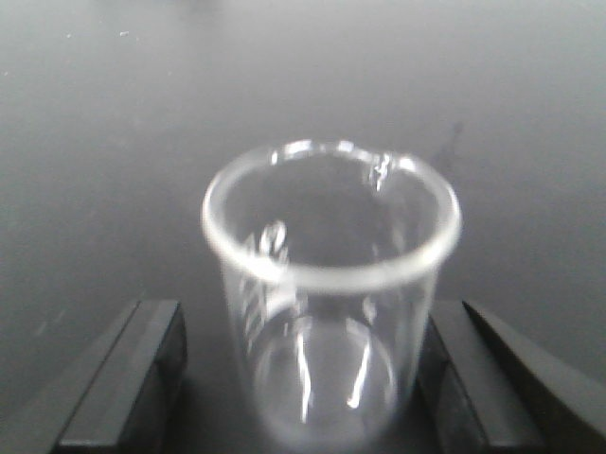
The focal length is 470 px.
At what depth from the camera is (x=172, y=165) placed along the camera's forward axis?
19.6cm

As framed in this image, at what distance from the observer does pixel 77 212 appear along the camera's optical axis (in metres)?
0.17

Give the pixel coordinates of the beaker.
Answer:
(331,294)

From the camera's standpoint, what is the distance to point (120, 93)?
0.26m

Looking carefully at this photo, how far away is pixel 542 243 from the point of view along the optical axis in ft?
0.47

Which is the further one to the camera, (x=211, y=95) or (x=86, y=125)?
(x=211, y=95)

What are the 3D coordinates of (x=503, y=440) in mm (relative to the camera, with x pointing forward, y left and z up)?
(73, -31, -36)

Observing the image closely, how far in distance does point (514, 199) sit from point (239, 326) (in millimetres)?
104

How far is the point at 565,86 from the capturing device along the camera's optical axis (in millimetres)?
245

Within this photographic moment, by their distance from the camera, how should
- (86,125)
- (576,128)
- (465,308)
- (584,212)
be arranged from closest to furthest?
(465,308) → (584,212) → (576,128) → (86,125)

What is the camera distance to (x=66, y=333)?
0.403 feet

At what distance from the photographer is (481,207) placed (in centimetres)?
16.0

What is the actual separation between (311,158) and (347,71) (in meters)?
0.11

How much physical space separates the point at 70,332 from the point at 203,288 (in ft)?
0.12

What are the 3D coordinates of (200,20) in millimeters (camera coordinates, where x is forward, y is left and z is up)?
(387, 84, 154)

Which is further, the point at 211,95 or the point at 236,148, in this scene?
the point at 211,95

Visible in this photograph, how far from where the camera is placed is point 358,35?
0.33 metres

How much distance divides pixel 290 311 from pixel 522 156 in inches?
4.68
